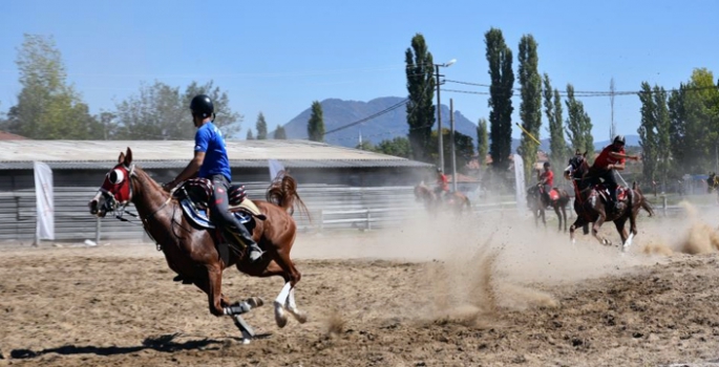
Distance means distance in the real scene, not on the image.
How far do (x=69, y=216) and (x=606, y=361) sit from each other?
2272 centimetres

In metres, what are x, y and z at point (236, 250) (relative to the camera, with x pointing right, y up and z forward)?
(-1.44, -0.78, 9.27)

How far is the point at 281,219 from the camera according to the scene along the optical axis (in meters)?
10.0

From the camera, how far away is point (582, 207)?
60.8 feet

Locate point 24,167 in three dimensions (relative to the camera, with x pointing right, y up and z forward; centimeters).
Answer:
(-1143, 56, 2702)

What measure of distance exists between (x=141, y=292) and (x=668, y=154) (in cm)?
6900

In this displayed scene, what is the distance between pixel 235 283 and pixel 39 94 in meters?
46.3

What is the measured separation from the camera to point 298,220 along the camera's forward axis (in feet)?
100

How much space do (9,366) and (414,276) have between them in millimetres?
7490

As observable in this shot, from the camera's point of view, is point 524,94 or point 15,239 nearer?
point 15,239

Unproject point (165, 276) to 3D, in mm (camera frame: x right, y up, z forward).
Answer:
(-3517, -1682, 14336)

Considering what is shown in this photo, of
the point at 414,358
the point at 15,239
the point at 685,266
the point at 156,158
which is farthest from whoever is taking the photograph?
the point at 156,158

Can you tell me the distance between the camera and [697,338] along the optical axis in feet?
27.6

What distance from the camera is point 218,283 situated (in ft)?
29.2

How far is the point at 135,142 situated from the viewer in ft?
132

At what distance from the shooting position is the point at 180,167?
97.8 ft

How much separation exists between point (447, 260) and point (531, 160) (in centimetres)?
5836

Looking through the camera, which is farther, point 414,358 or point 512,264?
point 512,264

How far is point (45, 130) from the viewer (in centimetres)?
5481

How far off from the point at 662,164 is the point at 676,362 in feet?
234

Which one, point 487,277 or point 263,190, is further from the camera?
point 263,190

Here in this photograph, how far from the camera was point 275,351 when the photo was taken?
863 cm

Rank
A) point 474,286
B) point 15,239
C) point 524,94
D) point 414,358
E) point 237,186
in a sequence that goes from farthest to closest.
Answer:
point 524,94 → point 15,239 → point 474,286 → point 237,186 → point 414,358
